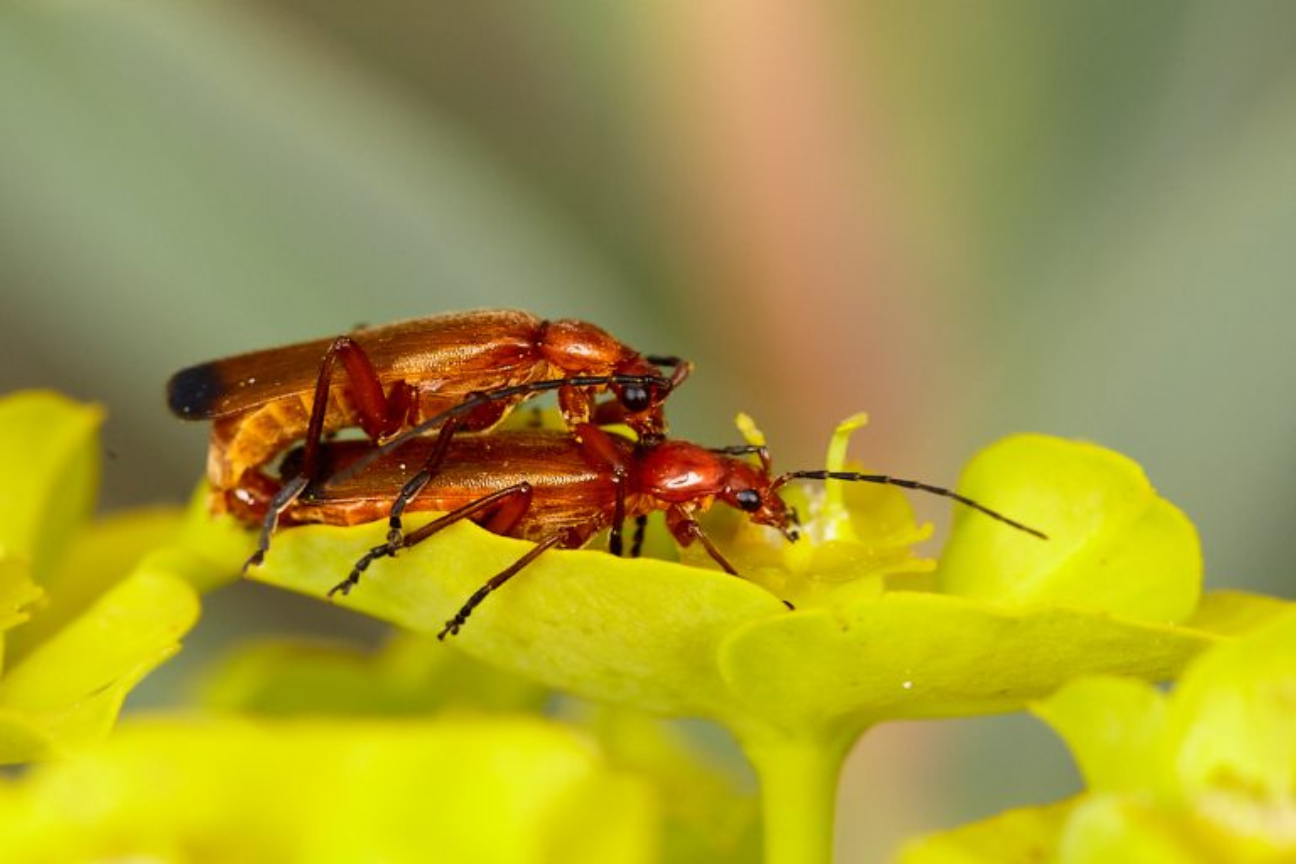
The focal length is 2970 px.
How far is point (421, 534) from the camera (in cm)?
4.2
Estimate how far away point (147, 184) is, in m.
0.063
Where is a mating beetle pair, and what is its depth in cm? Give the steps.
Position in the image: (458, 446)
Endpoints: (174, 412), (1038, 534)
Size in pixels = sqrt((1038 - 174)**2 + (534 - 412)**2) = 873 px
Physical size ~ 1.4 cm
Depth = focal length * physical size / size in pixels = 2970 * 1.4 / 873 = 4.8 cm
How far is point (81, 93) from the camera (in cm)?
6.1
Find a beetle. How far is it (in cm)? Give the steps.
Position in the image: (566, 491)
Endpoints: (248, 498), (1038, 532)
Size in pixels = sqrt((1038 - 248)**2 + (532 - 498)**2) = 791 px
Physical size ~ 1.2 cm
Depth = focal length * physical size / size in pixels = 2970 * 1.2 / 791 = 4.5 cm
